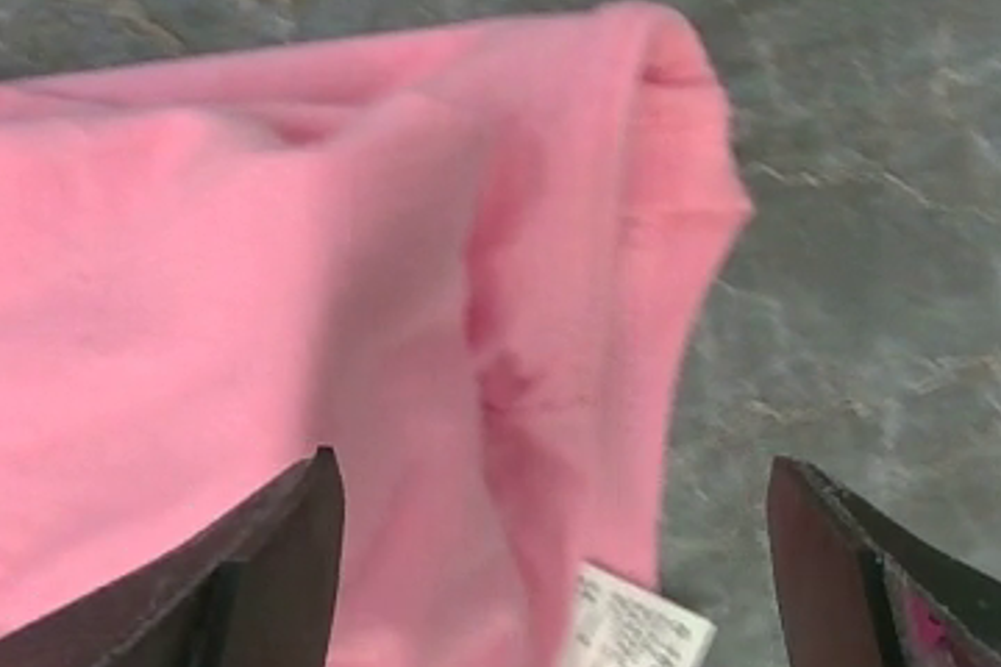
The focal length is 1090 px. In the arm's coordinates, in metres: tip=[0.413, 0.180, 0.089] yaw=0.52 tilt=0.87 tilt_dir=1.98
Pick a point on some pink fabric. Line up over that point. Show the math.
Pink fabric: at (12, 329)
Going straight down, the gripper lands at: (516, 443)
Offset right in the image ≈ -0.082 m
Offset up in the image ≈ 0.022 m
Image right, in the arm's axes = (cos(yaw), sin(yaw)) = (cos(0.52), sin(0.52)) = (0.868, 0.497)
Image up, in the arm's axes = (-sin(yaw), cos(yaw)) = (-0.497, 0.868)
Move = offset right * image right + offset up * image up = -0.082 * (0.868, 0.497) + 0.022 * (-0.497, 0.868) = (-0.082, -0.022) m
Target = tip + move = (0.413, 0.180) + (-0.082, -0.022) = (0.331, 0.158) m
Length of the move = sqrt((-0.082)^2 + (-0.022)^2) = 0.085 m
Already lined up (within 0.02 m)? 0.085 >= 0.02, so no
